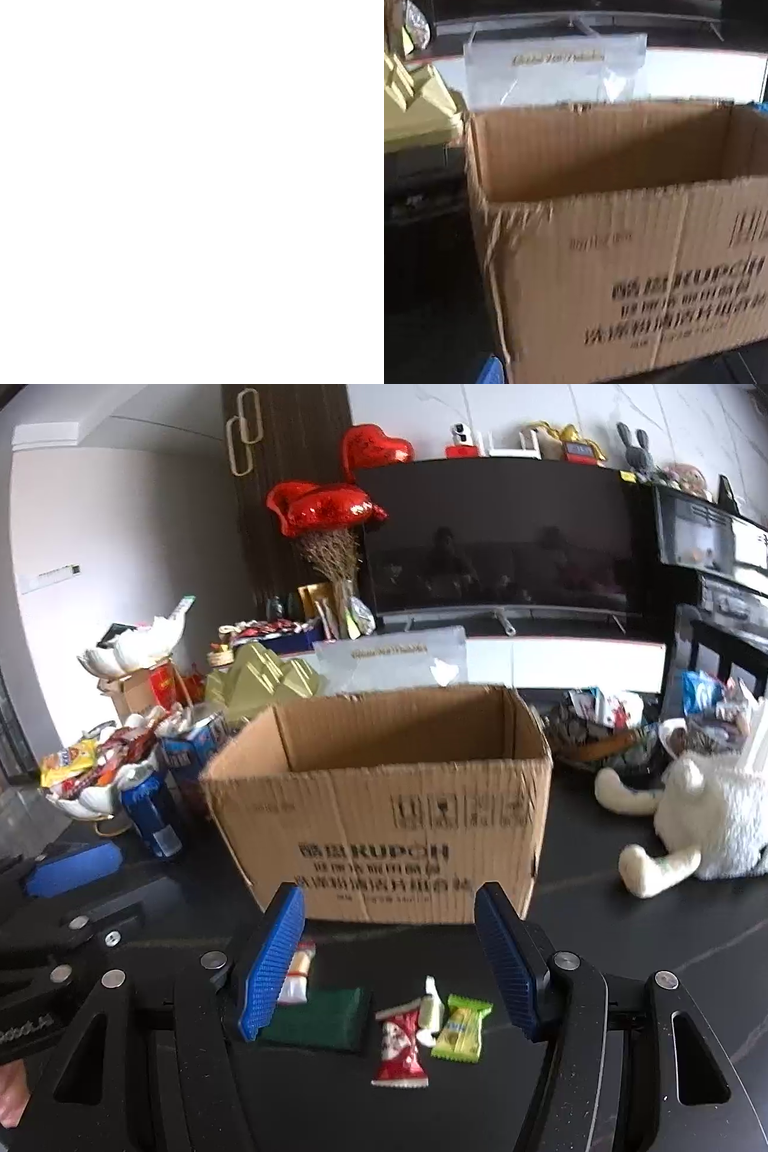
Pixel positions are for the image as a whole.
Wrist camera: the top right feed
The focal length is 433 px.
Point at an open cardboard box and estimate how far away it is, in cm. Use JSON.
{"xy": [654, 237], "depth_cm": 22.5}
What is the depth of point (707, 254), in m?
0.245
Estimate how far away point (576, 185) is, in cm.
35.5
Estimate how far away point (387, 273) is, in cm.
37.2
